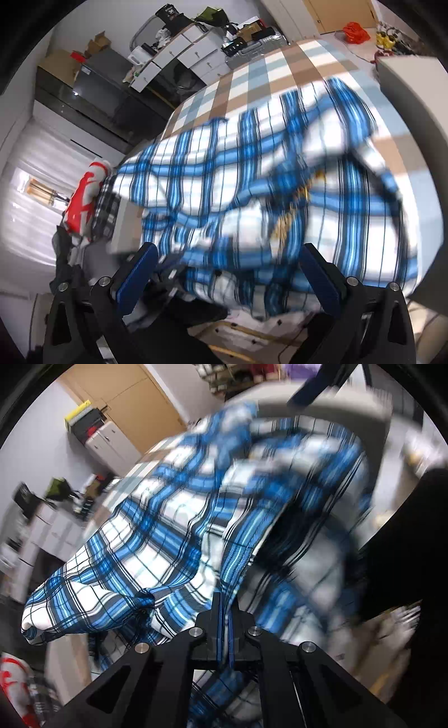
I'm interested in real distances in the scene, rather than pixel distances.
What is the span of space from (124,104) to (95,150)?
129.2cm

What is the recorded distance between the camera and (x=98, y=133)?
6.101 ft

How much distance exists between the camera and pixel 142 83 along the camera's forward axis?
1.22 metres

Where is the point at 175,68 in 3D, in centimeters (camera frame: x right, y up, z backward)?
(-57.7, 135.7, -144.2)

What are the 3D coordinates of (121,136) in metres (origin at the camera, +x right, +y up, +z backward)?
(-1.484, 0.809, -1.954)

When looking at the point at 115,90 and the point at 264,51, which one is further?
the point at 115,90

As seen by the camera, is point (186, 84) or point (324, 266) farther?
point (186, 84)

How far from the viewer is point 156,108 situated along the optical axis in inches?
62.61

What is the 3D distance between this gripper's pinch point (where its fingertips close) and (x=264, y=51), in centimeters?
120.2

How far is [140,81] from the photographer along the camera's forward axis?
47.58 inches

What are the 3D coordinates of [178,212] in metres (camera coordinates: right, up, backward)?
(-0.085, -0.030, -0.277)

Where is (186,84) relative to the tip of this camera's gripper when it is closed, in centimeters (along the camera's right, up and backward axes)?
(-41.6, 110.6, -126.7)

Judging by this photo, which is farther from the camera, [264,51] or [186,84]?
[186,84]

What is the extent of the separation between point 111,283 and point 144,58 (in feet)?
5.62

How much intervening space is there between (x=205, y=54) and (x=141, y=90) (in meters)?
0.74

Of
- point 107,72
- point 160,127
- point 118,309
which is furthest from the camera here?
point 160,127

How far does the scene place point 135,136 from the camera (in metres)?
1.97

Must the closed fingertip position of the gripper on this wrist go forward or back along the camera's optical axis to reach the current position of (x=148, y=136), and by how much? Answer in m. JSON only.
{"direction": "forward", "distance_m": 1.827}

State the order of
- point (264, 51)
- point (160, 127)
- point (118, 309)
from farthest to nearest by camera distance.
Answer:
point (160, 127)
point (264, 51)
point (118, 309)

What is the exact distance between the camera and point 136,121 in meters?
1.70

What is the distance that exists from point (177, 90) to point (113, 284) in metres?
1.80

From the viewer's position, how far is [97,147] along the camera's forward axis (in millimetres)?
2101

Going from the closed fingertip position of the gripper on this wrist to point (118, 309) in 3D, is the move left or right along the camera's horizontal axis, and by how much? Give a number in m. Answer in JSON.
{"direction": "left", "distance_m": 0.061}

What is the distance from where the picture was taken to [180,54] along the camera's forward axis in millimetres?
1033

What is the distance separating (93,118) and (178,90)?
131.0 centimetres

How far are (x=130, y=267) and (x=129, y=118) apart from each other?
212.9 cm

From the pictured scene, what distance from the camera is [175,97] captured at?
1540 millimetres
